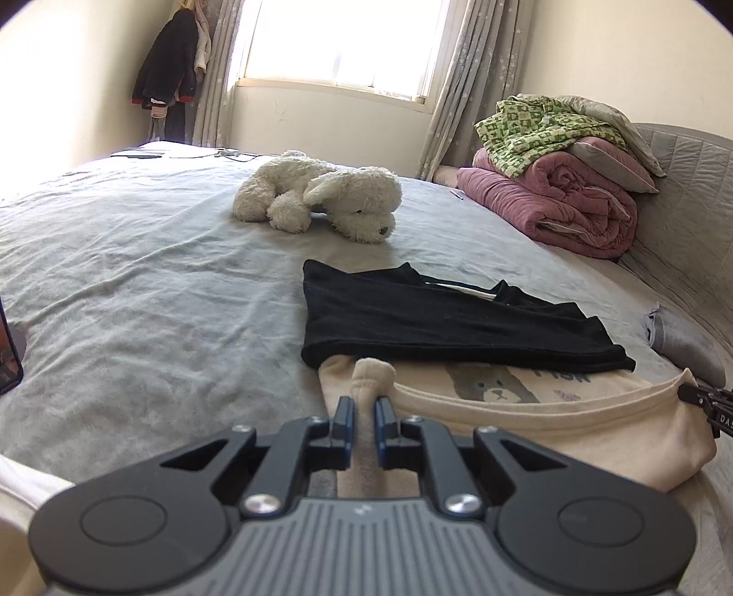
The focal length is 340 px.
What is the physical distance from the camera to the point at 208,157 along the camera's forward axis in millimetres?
1078

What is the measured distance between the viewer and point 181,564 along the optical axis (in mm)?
40

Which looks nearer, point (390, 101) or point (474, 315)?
point (474, 315)

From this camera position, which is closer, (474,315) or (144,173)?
(474,315)

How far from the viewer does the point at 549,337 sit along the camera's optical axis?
1.123 feet

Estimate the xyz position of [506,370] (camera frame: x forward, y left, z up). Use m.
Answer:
(0.281, -0.127, -0.042)

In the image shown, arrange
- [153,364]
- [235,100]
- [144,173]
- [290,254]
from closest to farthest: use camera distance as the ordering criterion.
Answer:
[153,364] → [290,254] → [144,173] → [235,100]

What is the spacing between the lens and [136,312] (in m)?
0.24

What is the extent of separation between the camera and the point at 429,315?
320mm

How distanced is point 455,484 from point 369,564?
29 millimetres

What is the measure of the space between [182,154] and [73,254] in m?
1.02

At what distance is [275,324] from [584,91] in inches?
81.90

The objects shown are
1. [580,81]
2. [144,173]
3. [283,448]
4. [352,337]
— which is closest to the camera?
[283,448]

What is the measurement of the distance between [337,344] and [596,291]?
2.063ft

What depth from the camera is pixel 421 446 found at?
9.5 cm

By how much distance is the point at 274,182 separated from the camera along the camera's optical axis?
533mm

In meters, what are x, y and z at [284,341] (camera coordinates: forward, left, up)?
(0.259, 0.060, -0.015)

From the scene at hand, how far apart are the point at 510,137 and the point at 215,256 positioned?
1.08 metres

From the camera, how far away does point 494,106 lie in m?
1.96

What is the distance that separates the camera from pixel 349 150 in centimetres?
219.9

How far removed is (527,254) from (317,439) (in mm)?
724

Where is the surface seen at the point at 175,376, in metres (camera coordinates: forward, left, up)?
(0.199, 0.122, -0.035)
